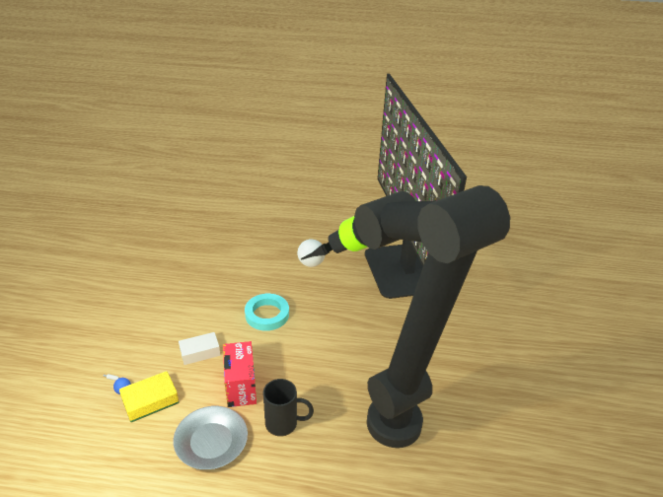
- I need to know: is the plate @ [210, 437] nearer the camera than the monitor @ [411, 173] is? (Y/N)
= Y
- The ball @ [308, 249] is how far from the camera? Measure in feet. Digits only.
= 4.5
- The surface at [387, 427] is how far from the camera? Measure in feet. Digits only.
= 4.2
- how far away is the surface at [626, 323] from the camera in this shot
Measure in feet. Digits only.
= 5.2
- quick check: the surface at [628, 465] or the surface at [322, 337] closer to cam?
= surface at [628, 465]
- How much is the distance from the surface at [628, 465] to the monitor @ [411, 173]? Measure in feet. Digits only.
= 2.7
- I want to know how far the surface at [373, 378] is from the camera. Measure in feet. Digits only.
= 4.0
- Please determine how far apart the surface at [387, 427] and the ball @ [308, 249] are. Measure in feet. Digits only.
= 1.4
